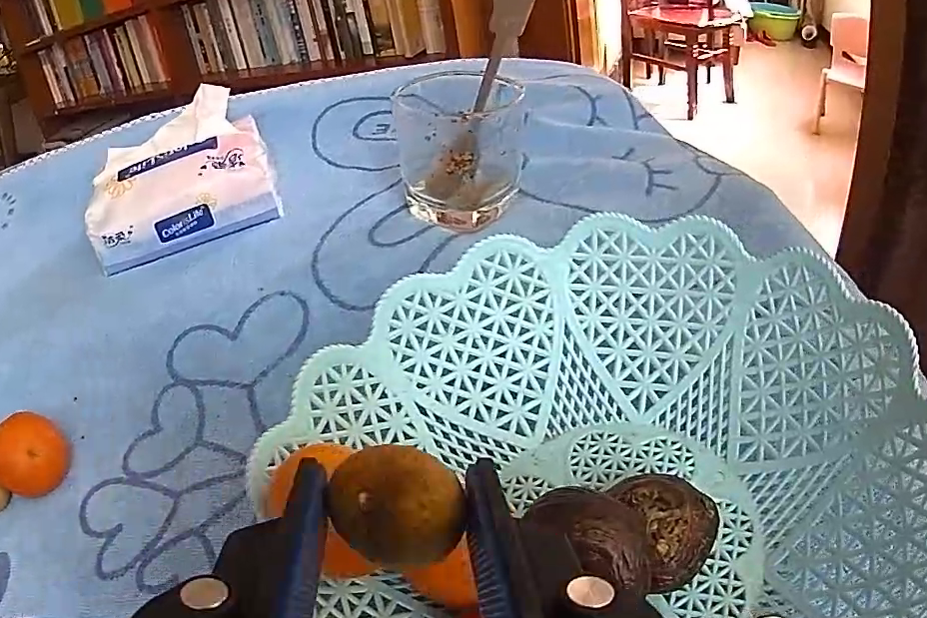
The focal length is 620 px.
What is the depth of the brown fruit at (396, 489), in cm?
12.1
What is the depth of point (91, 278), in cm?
38.2
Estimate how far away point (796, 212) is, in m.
1.658
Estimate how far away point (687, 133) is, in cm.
217.2
